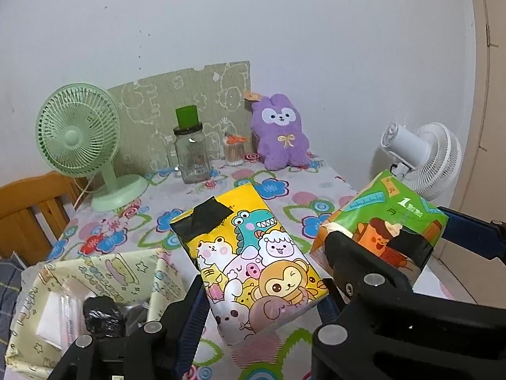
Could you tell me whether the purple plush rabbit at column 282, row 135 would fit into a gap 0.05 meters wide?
No
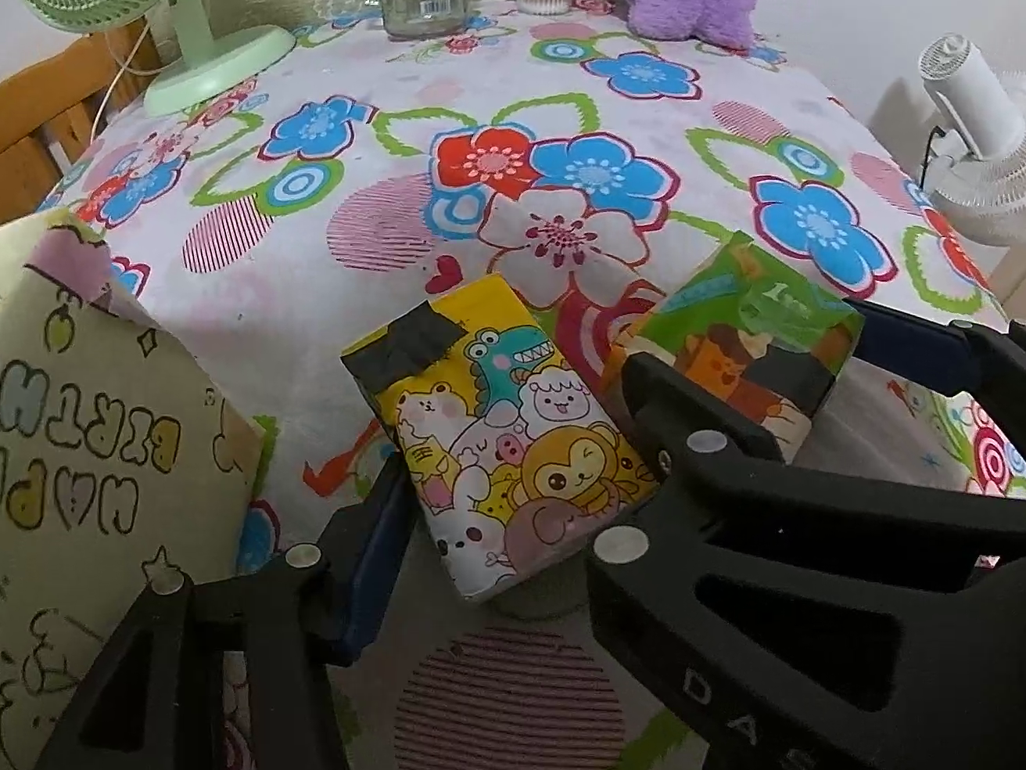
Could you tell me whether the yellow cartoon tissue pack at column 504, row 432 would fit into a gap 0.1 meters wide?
Yes
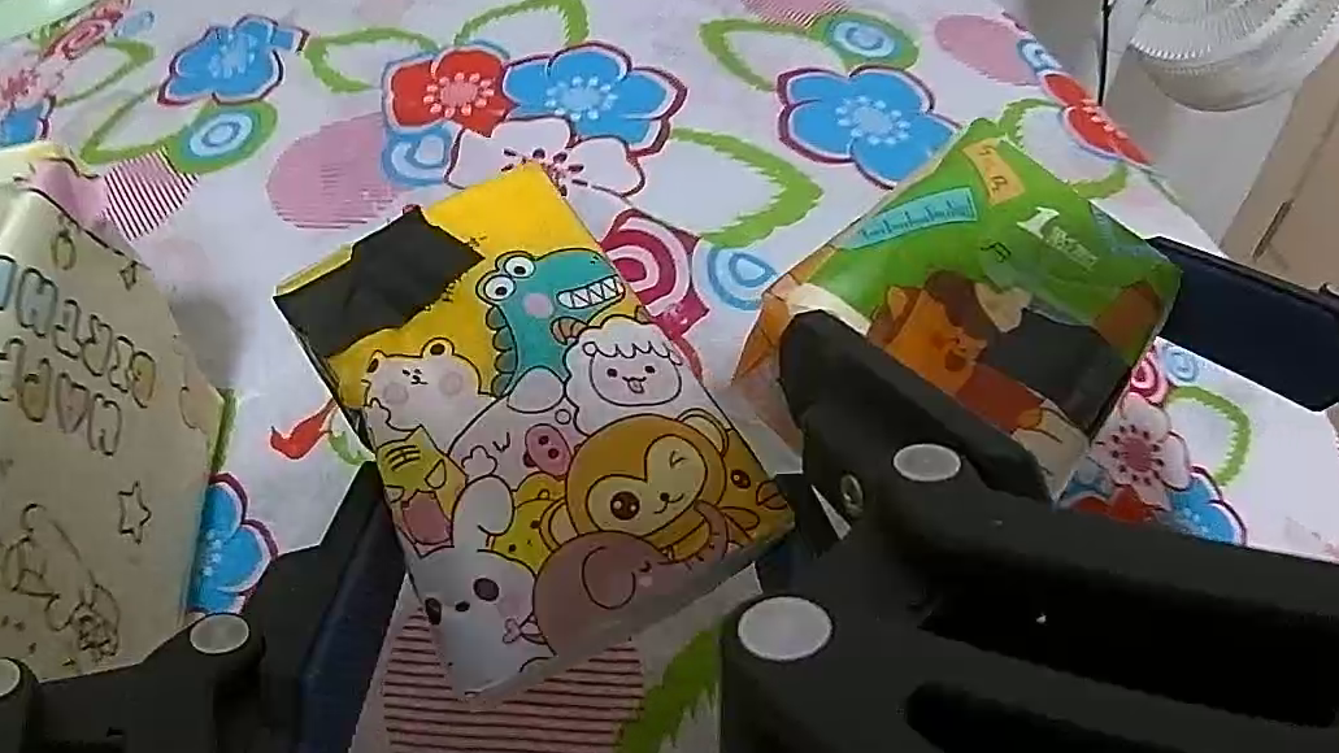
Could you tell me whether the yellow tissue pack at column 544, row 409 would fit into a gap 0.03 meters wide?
No
